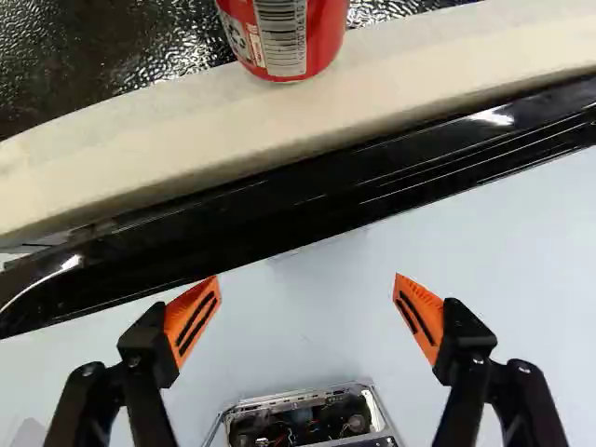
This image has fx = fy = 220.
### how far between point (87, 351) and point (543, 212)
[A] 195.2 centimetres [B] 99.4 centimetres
A

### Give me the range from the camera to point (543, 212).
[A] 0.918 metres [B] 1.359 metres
A

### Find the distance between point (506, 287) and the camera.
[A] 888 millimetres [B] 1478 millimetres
A

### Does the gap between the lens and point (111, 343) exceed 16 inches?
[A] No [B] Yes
B

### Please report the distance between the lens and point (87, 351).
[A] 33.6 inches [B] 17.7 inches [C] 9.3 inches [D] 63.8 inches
A

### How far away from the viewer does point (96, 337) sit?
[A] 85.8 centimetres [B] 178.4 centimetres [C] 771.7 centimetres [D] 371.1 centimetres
A

